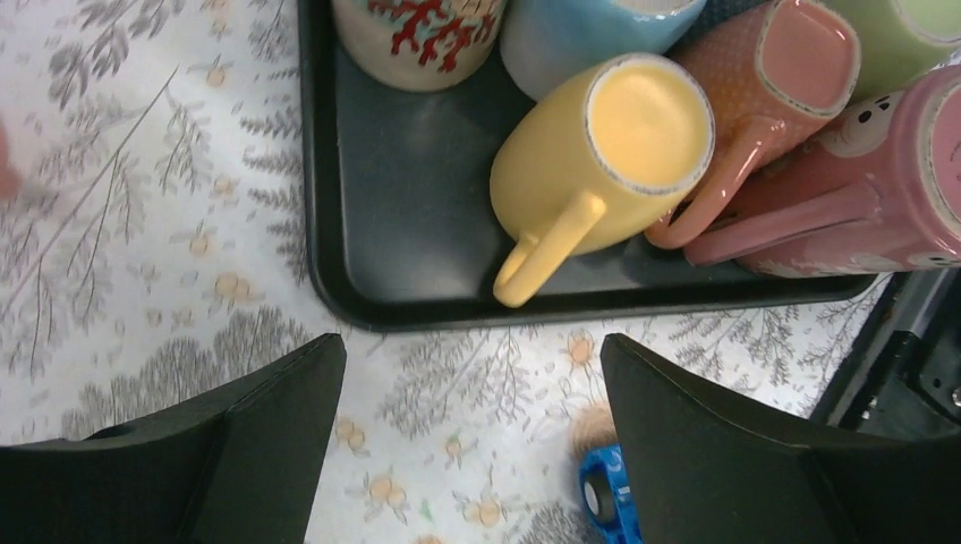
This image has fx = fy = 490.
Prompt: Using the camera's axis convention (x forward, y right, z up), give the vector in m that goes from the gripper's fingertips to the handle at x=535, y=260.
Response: (0.065, 0.025, 0.026)

